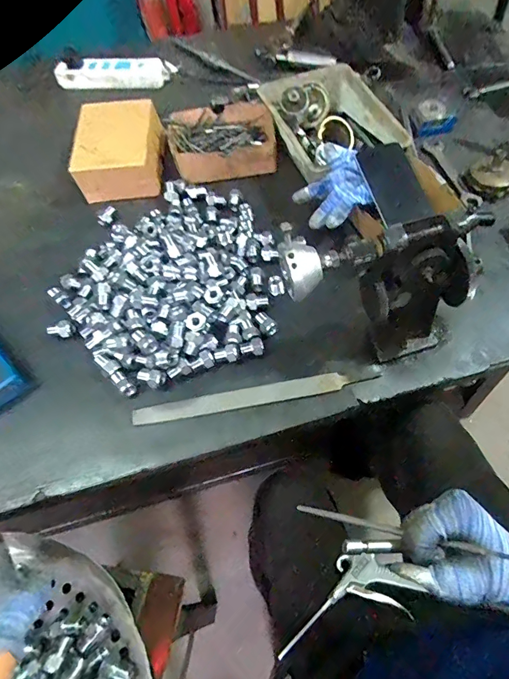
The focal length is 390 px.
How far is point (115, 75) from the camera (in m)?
0.77
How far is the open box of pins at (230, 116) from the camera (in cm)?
67.2
